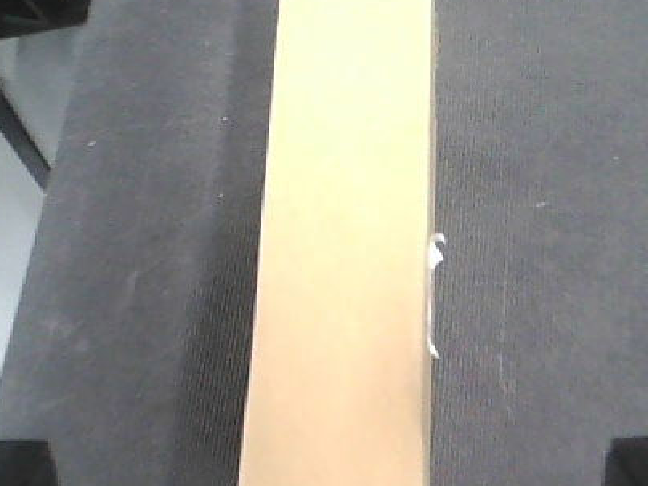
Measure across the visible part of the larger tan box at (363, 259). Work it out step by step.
Physical size: about 4.5 cm
Opposite edges: (260, 258), (425, 261)
Size in the image = sqrt((425 - 260)^2 + (261 - 258)^2) = 165 px
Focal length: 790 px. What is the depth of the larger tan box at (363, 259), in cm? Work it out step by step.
Distance from the camera = focal length * physical size / size in the image = 790 * 4.5 / 165 = 21.5 cm
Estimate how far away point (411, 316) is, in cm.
20.9
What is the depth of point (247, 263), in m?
0.389
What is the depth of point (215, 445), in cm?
36.7
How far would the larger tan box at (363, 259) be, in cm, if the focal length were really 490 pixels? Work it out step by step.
Distance from the camera = focal length * physical size / size in the image = 490 * 4.5 / 165 = 13.4 cm
